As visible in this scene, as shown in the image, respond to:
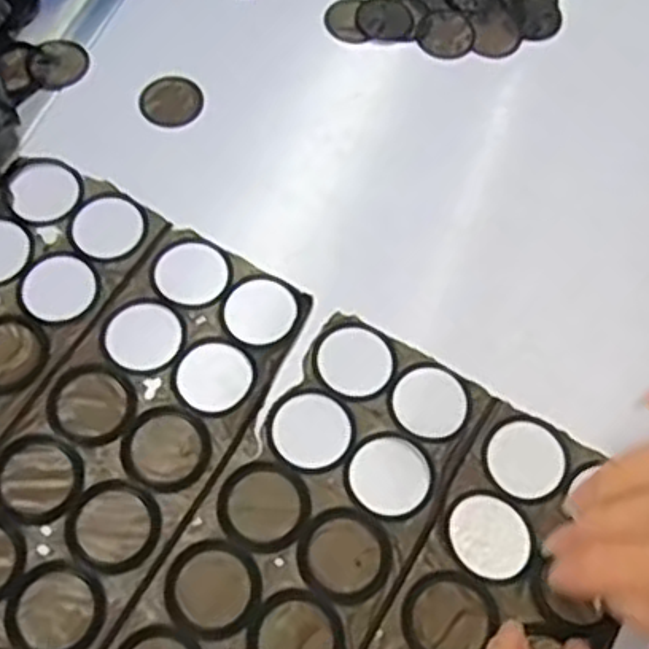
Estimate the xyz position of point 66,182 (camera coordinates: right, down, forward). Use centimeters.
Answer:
(-11.0, -6.0, 39.0)

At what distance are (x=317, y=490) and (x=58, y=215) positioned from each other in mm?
157

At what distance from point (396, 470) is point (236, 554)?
2.57 inches

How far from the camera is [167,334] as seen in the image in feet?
1.193

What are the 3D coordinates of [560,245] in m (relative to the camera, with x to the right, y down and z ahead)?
(0.101, -0.034, 0.395)

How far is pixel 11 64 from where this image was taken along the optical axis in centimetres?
41.3

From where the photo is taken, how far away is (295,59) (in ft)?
1.395

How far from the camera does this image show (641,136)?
1.359 feet

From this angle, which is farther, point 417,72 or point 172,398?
point 417,72

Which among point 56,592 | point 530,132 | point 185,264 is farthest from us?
point 530,132

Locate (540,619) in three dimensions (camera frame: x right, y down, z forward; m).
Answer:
(0.074, 0.101, 0.325)

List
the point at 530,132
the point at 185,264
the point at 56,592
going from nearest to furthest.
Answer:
the point at 56,592 → the point at 185,264 → the point at 530,132

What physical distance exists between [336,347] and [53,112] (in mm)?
169

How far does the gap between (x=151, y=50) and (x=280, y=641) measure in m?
0.265

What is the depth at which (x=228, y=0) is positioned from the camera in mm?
436

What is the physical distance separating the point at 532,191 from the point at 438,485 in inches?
5.57

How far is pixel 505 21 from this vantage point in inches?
17.24

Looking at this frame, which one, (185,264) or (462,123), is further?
(462,123)

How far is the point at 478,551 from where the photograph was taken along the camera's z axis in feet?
1.095

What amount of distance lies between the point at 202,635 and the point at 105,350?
0.366ft

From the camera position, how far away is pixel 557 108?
1.371ft

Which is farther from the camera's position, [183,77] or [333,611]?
[183,77]

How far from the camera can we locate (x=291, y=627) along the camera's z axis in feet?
1.050
